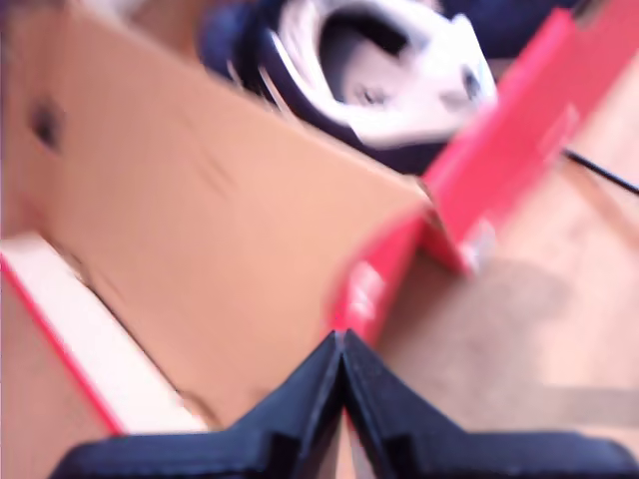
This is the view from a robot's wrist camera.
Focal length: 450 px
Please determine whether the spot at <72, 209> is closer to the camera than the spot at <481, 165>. no
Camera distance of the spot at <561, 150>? Looks like 25.2 centimetres.
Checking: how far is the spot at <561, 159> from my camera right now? It's 25.9 centimetres away.
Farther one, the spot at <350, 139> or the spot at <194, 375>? The spot at <194, 375> is the more distant one.
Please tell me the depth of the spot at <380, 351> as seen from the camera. Depth: 26.7 centimetres.
